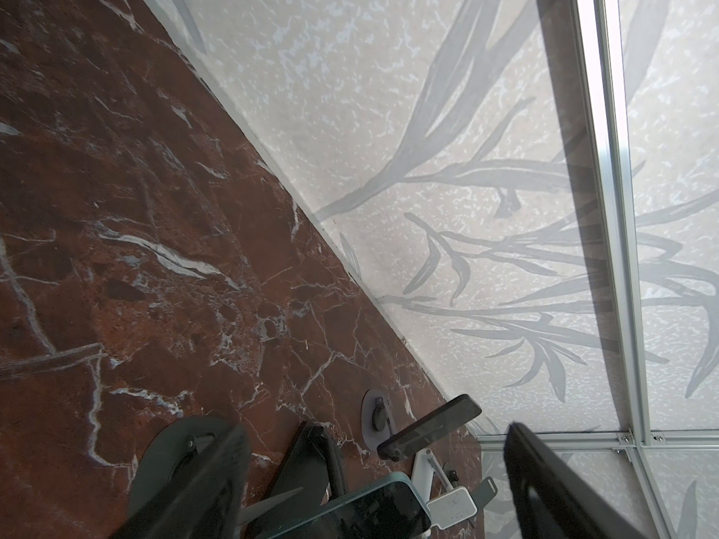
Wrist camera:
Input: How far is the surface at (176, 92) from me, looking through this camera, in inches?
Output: 13.3in, roughly.
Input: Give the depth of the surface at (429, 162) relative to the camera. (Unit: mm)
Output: I'd say 414mm.
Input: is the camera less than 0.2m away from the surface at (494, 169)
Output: No
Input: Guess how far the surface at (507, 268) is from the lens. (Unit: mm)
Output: Its depth is about 498mm.
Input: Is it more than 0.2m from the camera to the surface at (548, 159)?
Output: Yes
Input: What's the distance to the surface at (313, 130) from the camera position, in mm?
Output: That's 422mm.
